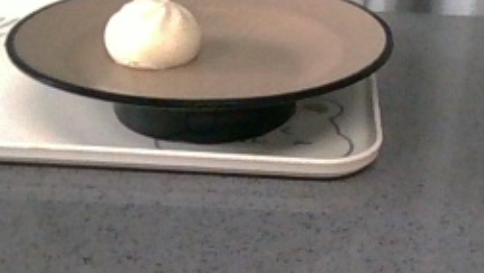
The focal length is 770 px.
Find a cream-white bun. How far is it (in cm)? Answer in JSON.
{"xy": [152, 33], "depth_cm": 45.8}
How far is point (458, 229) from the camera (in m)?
0.372
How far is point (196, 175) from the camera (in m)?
0.412
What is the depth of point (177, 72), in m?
0.472
